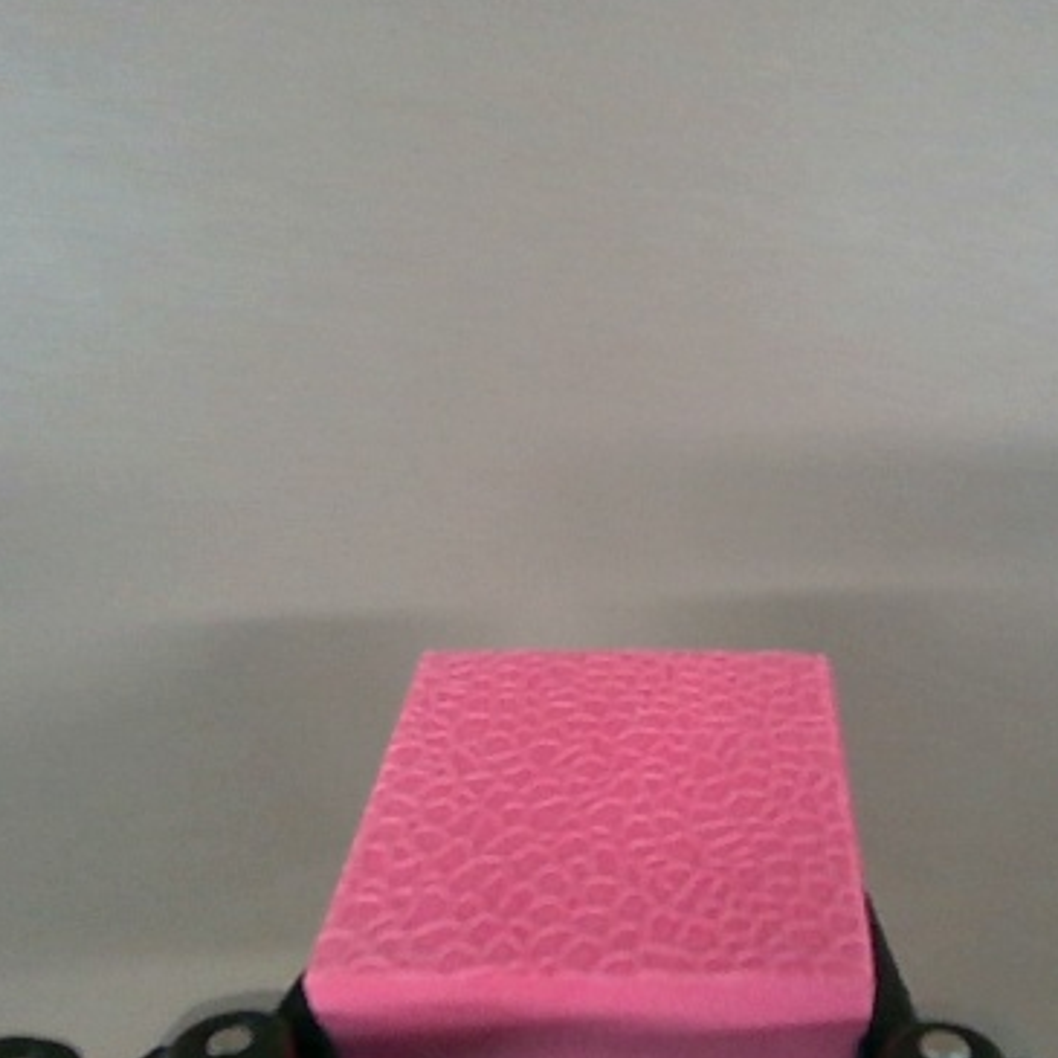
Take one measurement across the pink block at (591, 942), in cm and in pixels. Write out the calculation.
Real size ≈ 5.6 cm
Edges: (317, 942), (868, 942)
Size in the image = 868 - 317 = 551 px
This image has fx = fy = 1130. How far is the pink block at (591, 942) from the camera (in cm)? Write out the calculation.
Depth = focal length × real size / size in the image = 1130 × 5.6 / 551 = 11.5 cm
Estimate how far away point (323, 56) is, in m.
0.247
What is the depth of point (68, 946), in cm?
27.1
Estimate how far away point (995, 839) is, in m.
0.309
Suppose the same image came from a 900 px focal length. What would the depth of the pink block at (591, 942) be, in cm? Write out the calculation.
Depth = focal length × real size / size in the image = 900 × 5.6 / 551 = 9.1 cm
